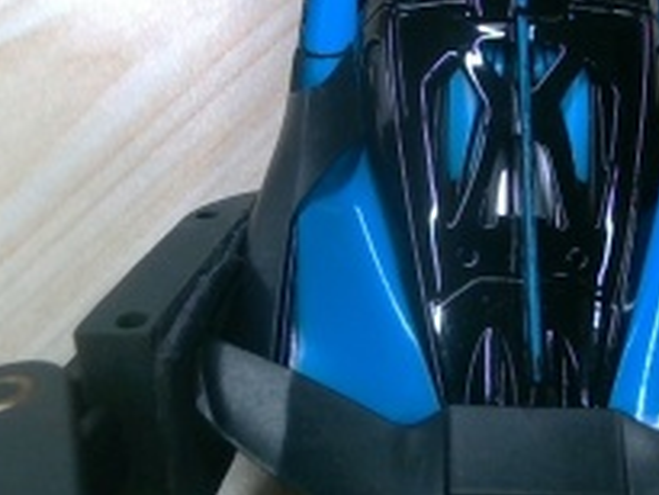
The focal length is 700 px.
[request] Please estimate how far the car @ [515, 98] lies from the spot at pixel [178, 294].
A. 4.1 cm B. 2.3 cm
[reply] A
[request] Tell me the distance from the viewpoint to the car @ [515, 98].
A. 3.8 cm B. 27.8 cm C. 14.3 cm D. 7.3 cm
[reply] D
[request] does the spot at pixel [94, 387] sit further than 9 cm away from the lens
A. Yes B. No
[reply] B
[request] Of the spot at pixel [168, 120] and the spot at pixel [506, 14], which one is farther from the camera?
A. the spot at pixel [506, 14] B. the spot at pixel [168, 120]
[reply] B
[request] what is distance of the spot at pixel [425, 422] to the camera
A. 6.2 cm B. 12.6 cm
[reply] A
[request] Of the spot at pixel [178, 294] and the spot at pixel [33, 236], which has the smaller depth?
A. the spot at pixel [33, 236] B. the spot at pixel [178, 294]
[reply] B
